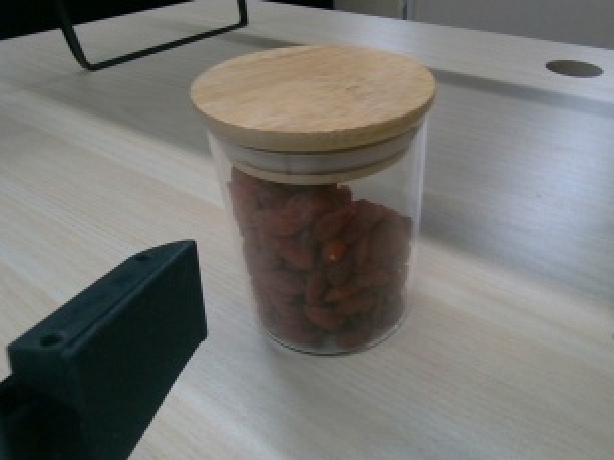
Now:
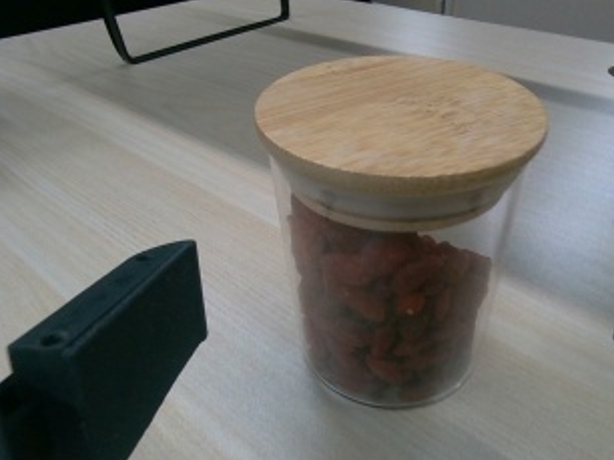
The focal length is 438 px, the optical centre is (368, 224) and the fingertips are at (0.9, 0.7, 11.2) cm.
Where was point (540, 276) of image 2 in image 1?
[471, 243]
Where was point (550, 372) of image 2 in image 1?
[473, 319]
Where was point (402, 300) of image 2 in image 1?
[325, 247]
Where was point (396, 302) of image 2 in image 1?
[321, 250]
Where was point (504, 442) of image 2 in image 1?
[430, 377]
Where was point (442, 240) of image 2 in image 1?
[360, 197]
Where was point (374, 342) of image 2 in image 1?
[307, 290]
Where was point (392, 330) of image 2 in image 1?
[321, 278]
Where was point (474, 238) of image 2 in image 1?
[389, 195]
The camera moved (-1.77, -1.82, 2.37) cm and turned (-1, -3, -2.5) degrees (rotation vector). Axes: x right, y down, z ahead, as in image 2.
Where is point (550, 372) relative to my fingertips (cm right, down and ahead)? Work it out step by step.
Match in image 1: (473, 319)
Lens distortion: small
Corrected for the turn = (473, 319) rotated by (1, 3, 2.5) degrees = (493, 317)
Disparity in x = 493 - 550 = -57 px
Pixels from centre = 493 - 368 = 125 px
Depth = (focal length * move right - pixels from centre * move ahead) / disparity = (438 * (-1.77) - 125 * 2.37) / (-57) = (-775.26 - 296.25) / (-57) = -1071.51 / (-57) = 18.8 cm
Right of the camera = (x - centre x) * depth / focal length = (550 - 368) * 18.8 / 438 = 7.8 cm
Down from the camera = (y - centre y) * depth / focal length = (372 - 224) * 18.8 / 438 = 6.4 cm
Offset = (right, down, depth) - fingertips = (7.8, 6.4, 18.8) - (0.9, 0.7, 11.2) = (6.9, 5.7, 7.6) cm
Would closing now pinch that exact spot? no
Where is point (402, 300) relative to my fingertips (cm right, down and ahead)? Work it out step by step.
Match in image 1: (325, 247)
Lens distortion: small
Corrected for the turn = (325, 247) rotated by (1, 3, 2.5) degrees = (347, 238)
Disparity in y = 238 - 300 = -62 px
Pixels from centre = 238 - 224 = 14 px
Depth = (focal length * move down - pixels from centre * move ahead) / disparity = (438 * (-1.82) - 14 * 2.37) / (-62) = (-797.16 - 33.18) / (-62) = -830.34 / (-62) = 13.4 cm
Right of the camera = (x - centre x) * depth / focal length = (402 - 368) * 13.4 / 438 = 1.0 cm
Down from the camera = (y - centre y) * depth / focal length = (300 - 224) * 13.4 / 438 = 2.3 cm
Offset = (right, down, depth) - fingertips = (1.0, 2.3, 13.4) - (0.9, 0.7, 11.2) = (0.1, 1.6, 2.2) cm
Would closing now pinch that exact spot? no
